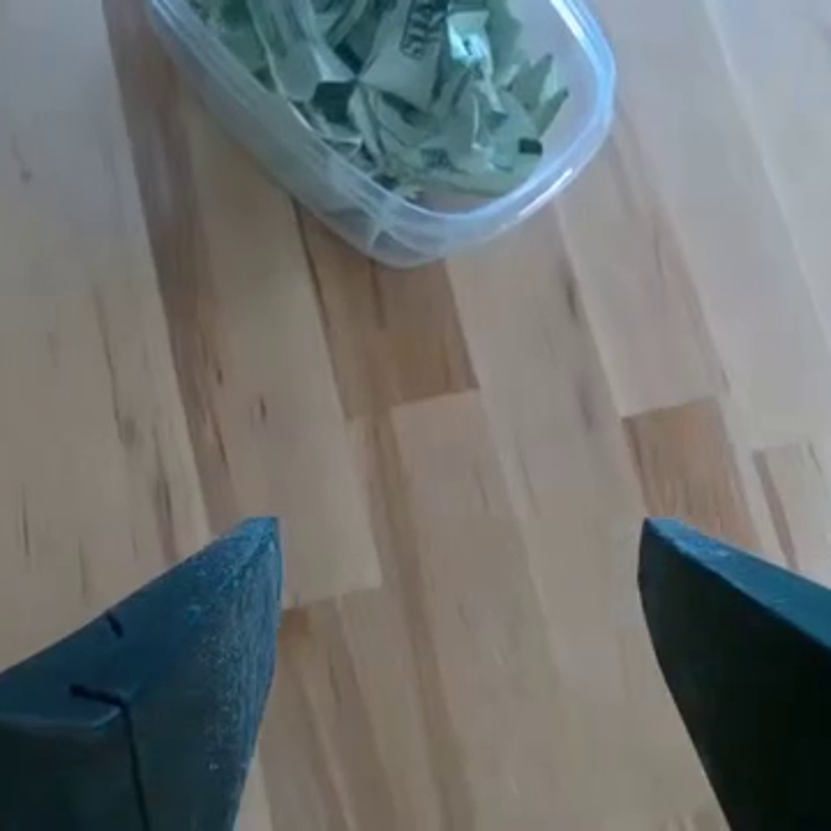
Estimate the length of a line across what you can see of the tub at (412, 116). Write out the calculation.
Actual span: about 10.8 cm
Opposite edges: (231, 132), (605, 132)
Span in the image = 605 - 231 = 374 px
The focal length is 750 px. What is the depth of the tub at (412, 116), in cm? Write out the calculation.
Depth = focal length * actual span / span in the image = 750 * 10.8 / 374 = 21.7 cm
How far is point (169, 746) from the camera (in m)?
0.067
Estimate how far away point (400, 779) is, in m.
0.203
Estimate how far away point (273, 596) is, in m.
0.099
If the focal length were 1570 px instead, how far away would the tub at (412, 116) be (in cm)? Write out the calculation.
Depth = focal length * actual span / span in the image = 1570 * 10.8 / 374 = 45.3 cm
